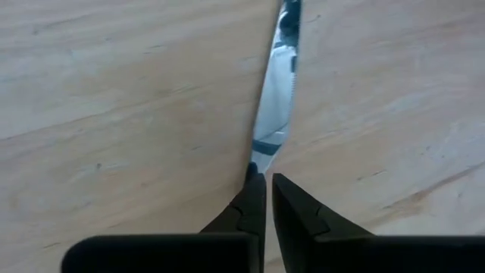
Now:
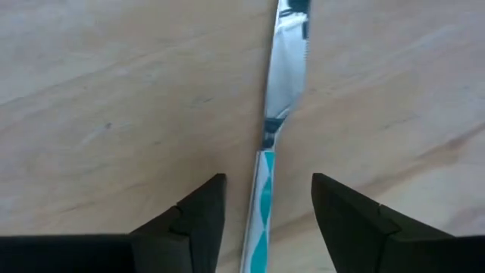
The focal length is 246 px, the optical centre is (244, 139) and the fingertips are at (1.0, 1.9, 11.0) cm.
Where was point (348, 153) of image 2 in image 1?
[324, 200]
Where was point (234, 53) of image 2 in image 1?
[225, 106]
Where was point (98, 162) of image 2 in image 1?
[85, 200]
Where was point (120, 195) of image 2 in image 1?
[104, 232]
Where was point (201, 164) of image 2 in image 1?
[186, 206]
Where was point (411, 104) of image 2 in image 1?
[381, 159]
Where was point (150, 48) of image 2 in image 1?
[147, 98]
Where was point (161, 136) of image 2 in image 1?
[148, 179]
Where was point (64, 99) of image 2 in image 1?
[59, 139]
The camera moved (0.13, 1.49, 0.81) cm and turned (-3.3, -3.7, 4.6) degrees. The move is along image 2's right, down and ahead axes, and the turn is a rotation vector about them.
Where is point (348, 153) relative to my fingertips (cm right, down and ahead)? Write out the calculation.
Match in image 1: (324, 200)
Lens distortion: small
Without the rotation = (324, 200) rotated by (3.3, 3.7, -4.6) degrees = (345, 179)
Disparity in y = 179 - 153 = 26 px
Pixels from centre = 179 - 139 = 40 px
Depth = (focal length * move down - pixels from centre * move ahead) / disparity = (246 * 1.49 - 40 * 0.81) / 26 = (366.54 - 32.4) / 26 = 334.14 / 26 = 12.9 cm
Right of the camera = (x - centre x) * depth / focal length = (348 - 244) * 12.9 / 246 = 5.5 cm
Down from the camera = (y - centre y) * depth / focal length = (153 - 139) * 12.9 / 246 = 0.7 cm
From the fingertips = (right, down, depth) - fingertips = (5.5, 0.7, 12.9) - (1.0, 1.9, 11.0) = (4.5, -1.2, 1.9) cm
Between the fingers? no
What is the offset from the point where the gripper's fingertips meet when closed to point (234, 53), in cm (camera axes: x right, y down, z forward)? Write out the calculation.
Match in image 1: (225, 106)
Lens distortion: small
Without the rotation = (225, 106) rotated by (3.3, 3.7, -4.6) degrees = (238, 93)
Disparity in y = 93 - 53 = 40 px
Pixels from centre = 93 - 139 = -46 px
Depth = (focal length * move down - pixels from centre * move ahead) / disparity = (246 * 1.49 - (-46) * 0.81) / 40 = (366.54 - (-37.26)) / 40 = 403.8 / 40 = 10.1 cm
Right of the camera = (x - centre x) * depth / focal length = (234 - 244) * 10.1 / 246 = -0.4 cm
Down from the camera = (y - centre y) * depth / focal length = (53 - 139) * 10.1 / 246 = -3.5 cm
From the fingertips = (right, down, depth) - fingertips = (-0.4, -3.5, 10.1) - (1.0, 1.9, 11.0) = (-1.4, -5.4, -0.9) cm
Between the fingers? no
